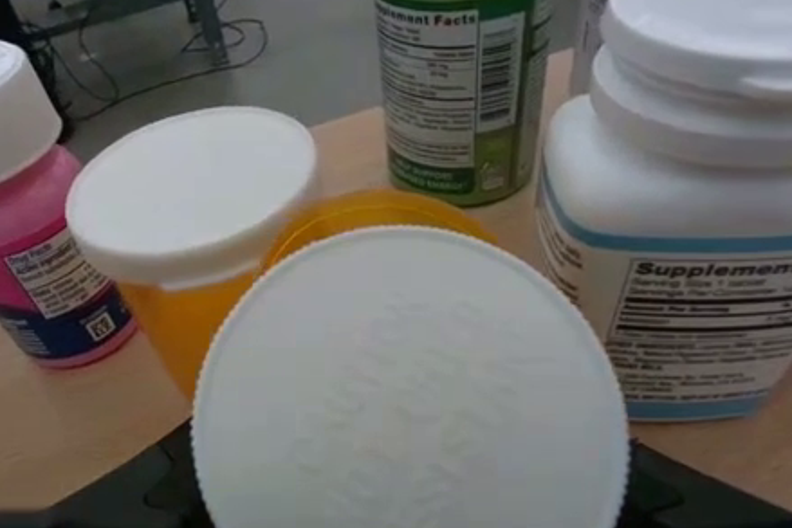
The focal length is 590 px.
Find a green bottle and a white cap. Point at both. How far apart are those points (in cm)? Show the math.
Green bottle: pixel (462, 20), depth ≈ 14.5 cm
White cap: pixel (410, 431), depth ≈ 5.9 cm
Offset across the image ≈ 8.7 cm
Depth offset = 14.5 - 5.9 = 8.6 cm
Distance = √(offset across the image² + depth offset²) = √(8.7² + 8.6²) = 12.2 cm
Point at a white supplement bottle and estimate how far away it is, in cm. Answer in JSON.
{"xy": [718, 195], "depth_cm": 8.4}
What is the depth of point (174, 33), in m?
2.702
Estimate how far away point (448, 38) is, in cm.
14.9
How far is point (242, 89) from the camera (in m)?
2.234
